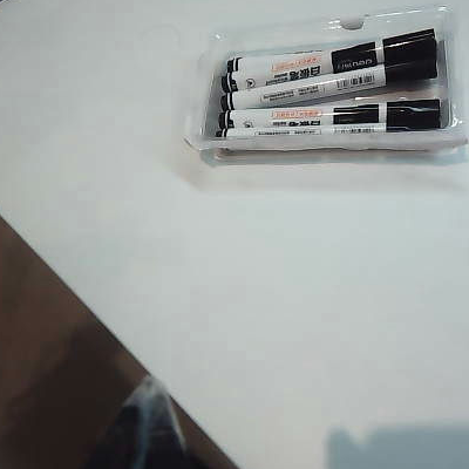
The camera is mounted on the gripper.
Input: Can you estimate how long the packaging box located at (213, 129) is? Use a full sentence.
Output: The real-world length of the packaging box located at (213, 129) comes to approximately 174 mm.
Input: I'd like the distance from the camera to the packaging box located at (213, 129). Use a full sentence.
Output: The packaging box located at (213, 129) has a depth from the camera of 372 mm.
